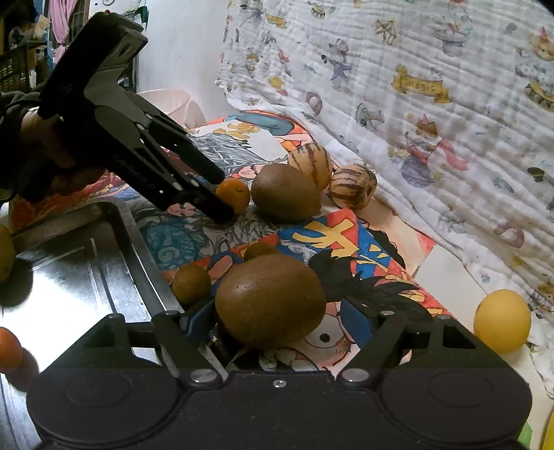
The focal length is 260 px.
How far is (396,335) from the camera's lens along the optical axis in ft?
0.244

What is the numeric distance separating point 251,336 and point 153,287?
8.0cm

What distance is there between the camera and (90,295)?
15.3 cm

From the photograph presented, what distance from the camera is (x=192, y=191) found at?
0.177 m

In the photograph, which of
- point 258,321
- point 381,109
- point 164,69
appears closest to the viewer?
point 258,321

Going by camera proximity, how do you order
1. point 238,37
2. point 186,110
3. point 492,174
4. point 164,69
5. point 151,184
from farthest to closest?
point 164,69 > point 186,110 > point 238,37 > point 492,174 > point 151,184

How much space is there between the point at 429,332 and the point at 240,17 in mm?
643

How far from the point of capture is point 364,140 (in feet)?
0.969

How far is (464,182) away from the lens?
0.691 feet

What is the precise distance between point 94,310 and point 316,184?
23.2cm

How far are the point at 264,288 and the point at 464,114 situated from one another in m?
0.245

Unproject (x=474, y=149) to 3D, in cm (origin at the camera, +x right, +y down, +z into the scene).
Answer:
(19.0, -8.8, 18.9)

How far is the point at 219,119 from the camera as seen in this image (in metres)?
0.401

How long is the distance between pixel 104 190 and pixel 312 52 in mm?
343

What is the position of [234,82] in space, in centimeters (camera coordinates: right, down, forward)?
(-10.5, -36.3, 51.5)

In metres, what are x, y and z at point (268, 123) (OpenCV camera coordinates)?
(-0.019, -0.182, 0.382)

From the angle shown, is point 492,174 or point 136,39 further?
point 492,174

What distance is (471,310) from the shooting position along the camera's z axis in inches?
7.57

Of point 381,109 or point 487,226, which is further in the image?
point 381,109

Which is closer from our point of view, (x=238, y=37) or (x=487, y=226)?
(x=487, y=226)

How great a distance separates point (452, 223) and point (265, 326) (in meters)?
0.233

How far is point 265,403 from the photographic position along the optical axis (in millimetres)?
46

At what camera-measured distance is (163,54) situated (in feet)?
3.651
